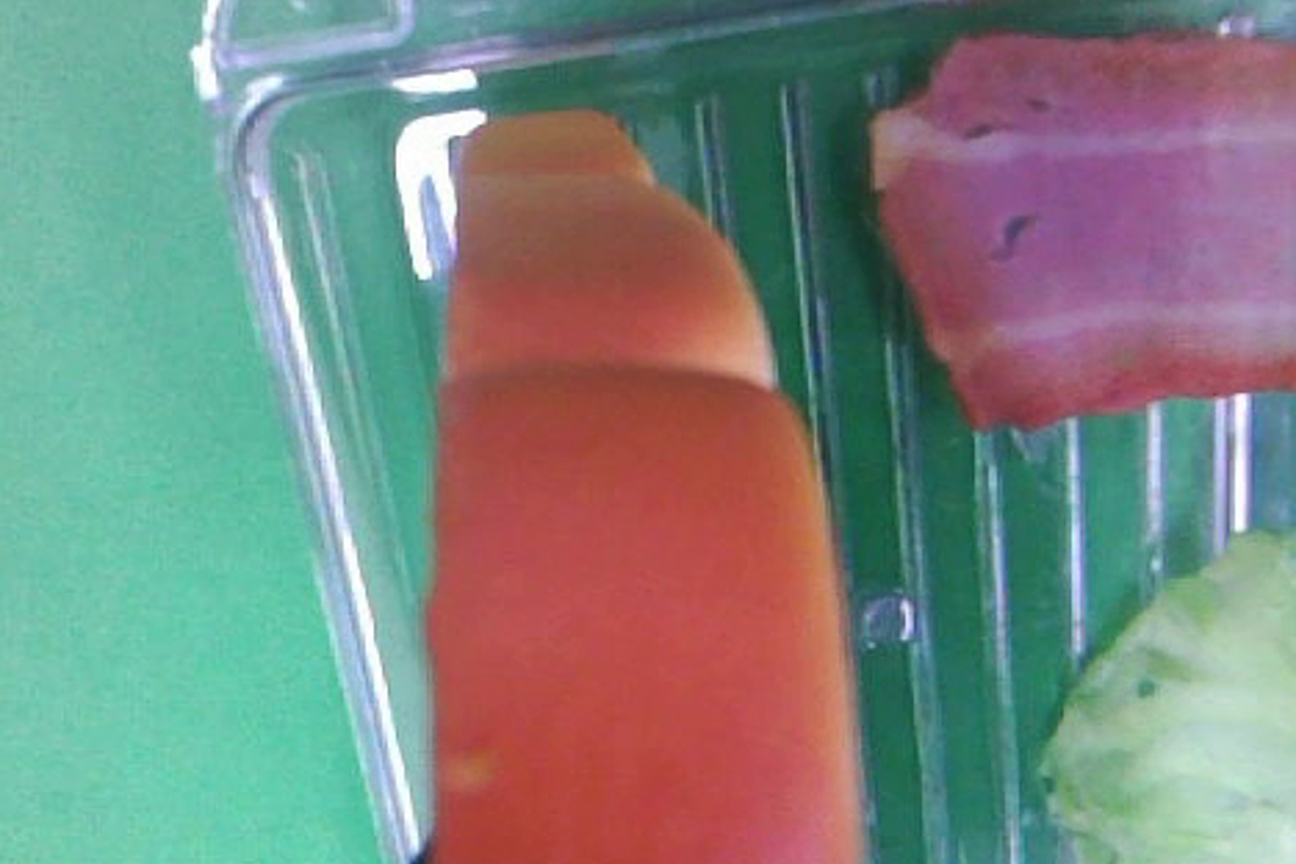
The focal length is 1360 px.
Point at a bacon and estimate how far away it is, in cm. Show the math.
Location: (1128, 220)
Edge pixels: (1186, 36), (1188, 393)
Size in the image = sqrt((1188 - 1186)^2 + (393 - 36)^2) = 357 px
True size: about 4.5 cm
Distance from the camera = focal length * true size / size in the image = 1360 * 4.5 / 357 = 17.1 cm
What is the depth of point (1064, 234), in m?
0.174
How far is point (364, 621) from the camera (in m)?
0.205
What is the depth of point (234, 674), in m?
0.209
